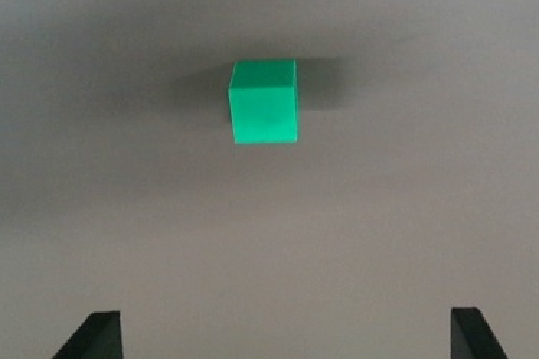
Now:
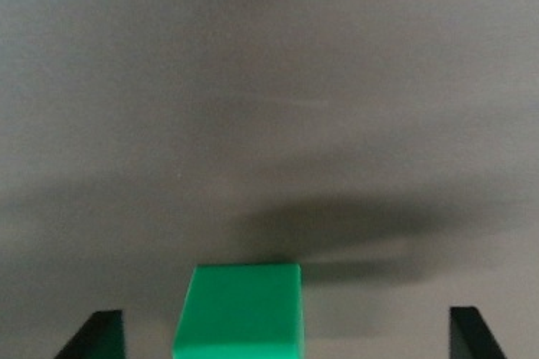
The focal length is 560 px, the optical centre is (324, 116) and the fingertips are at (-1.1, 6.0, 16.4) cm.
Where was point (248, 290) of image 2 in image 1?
[267, 68]
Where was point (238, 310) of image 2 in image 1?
[262, 75]
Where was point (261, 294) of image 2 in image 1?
[273, 70]
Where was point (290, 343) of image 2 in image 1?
[291, 86]
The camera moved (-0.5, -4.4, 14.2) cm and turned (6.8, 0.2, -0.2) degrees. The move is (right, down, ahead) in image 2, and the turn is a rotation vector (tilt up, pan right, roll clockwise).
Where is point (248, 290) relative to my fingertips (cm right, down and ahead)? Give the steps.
Same point in image 1: (267, 68)
Lens distortion: small
Without the rotation = (267, 68) rotated by (-6.8, -0.2, 0.2) degrees = (265, 134)
Shift in y = 134 - 290 = -156 px
Pixels from centre = 134 - 116 = 18 px
Depth = (focal length * move down - pixels from centre * move ahead) / shift = (560 * (-4.4) - 18 * 14.2) / (-156) = (-2464 - 255.6) / (-156) = -2719.6 / (-156) = 17.4 cm
Right of the camera = (x - centre x) * depth / focal length = (248 - 324) * 17.4 / 560 = -2.4 cm
Down from the camera = (y - centre y) * depth / focal length = (290 - 116) * 17.4 / 560 = 5.4 cm
Offset = (right, down, depth) - fingertips = (-2.4, 5.4, 17.4) - (-1.1, 6.0, 16.4) = (-1.3, -0.6, 1.0) cm
Would closing now pinch that exact spot? maybe
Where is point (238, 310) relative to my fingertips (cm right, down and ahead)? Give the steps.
Same point in image 1: (262, 75)
Lens distortion: small
Without the rotation = (262, 75) rotated by (-6.8, -0.2, 0.2) degrees = (260, 141)
Shift in y = 141 - 310 = -169 px
Pixels from centre = 141 - 116 = 25 px
Depth = (focal length * move down - pixels from centre * move ahead) / shift = (560 * (-4.4) - 25 * 14.2) / (-169) = (-2464 - 355) / (-169) = -2819 / (-169) = 16.7 cm
Right of the camera = (x - centre x) * depth / focal length = (238 - 324) * 16.7 / 560 = -2.6 cm
Down from the camera = (y - centre y) * depth / focal length = (310 - 116) * 16.7 / 560 = 5.8 cm
Offset = (right, down, depth) - fingertips = (-2.6, 5.8, 16.7) - (-1.1, 6.0, 16.4) = (-1.5, -0.2, 0.3) cm
Would closing now pinch that exact spot? yes
